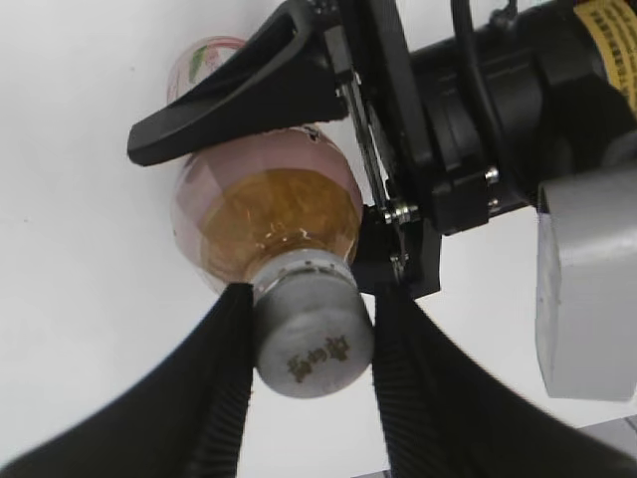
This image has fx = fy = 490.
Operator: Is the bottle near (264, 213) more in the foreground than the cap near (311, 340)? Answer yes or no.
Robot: no
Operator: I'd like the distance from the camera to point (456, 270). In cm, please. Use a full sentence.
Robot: Point (456, 270) is at a depth of 42.9 centimetres.
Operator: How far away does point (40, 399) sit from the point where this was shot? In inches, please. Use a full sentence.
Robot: In this image, the depth of point (40, 399) is roughly 13.9 inches.
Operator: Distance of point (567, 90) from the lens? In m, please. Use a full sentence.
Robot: The z-distance from the camera to point (567, 90) is 0.142 metres.
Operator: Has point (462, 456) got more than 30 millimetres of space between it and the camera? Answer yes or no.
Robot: yes
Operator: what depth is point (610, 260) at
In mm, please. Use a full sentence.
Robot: Measured from the camera, point (610, 260) is 101 millimetres away.
